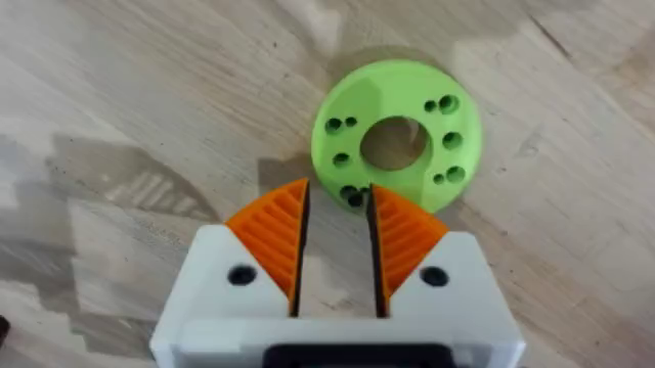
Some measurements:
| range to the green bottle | Not in frame |
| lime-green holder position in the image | (398, 145) |
